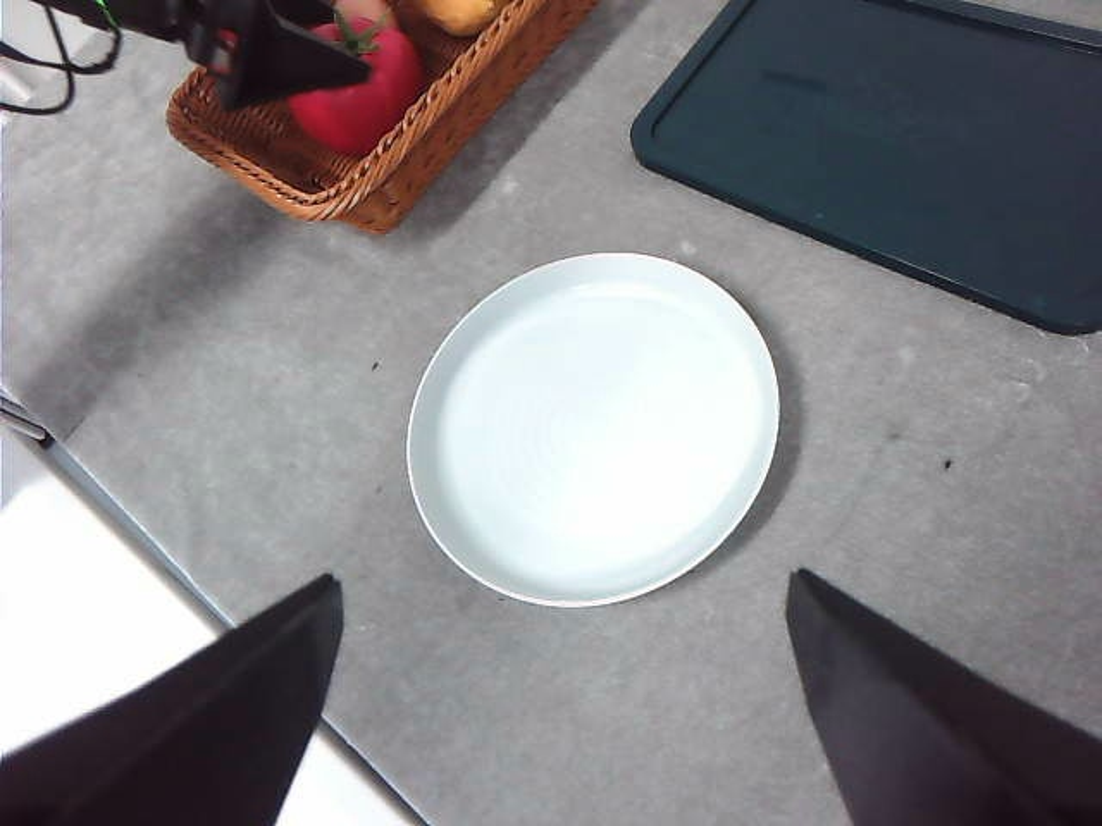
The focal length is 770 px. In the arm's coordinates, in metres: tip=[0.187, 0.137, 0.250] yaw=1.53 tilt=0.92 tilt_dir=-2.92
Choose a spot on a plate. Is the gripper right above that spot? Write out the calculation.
Plate: pixel (594, 429)
Going straight down, the gripper lands at: (745, 749)
Error right in the image ≈ -0.056 m
Error up in the image ≈ 0.147 m
Image right, in the arm's axes = (cos(yaw), sin(yaw)) = (cos(1.53), sin(1.53)) = (0.041, 0.999)
Image up, in the arm's axes = (-sin(yaw), cos(yaw)) = (-0.999, 0.041)
Move = error right × image right + error up × image up = -0.056 × (0.041, 0.999) + 0.147 × (-0.999, 0.041) = (-0.149, -0.050) m
Goal = tip + move = (0.187, 0.137) + (-0.149, -0.050) = (0.038, 0.087) m
Distance to move = √((-0.149)² + (-0.050)²) = 0.157 m
Lined up (within 0.02 m)? 0.157 ≥ 0.02, so no
